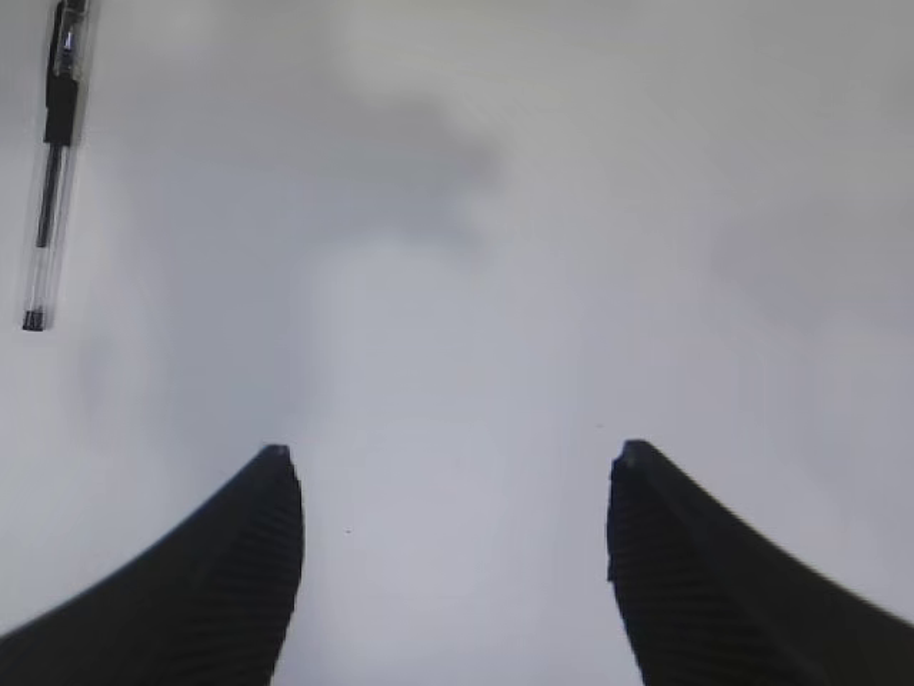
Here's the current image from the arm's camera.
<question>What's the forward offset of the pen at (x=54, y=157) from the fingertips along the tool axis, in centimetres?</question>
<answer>22 centimetres</answer>
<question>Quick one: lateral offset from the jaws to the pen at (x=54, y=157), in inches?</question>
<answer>left 7 inches</answer>
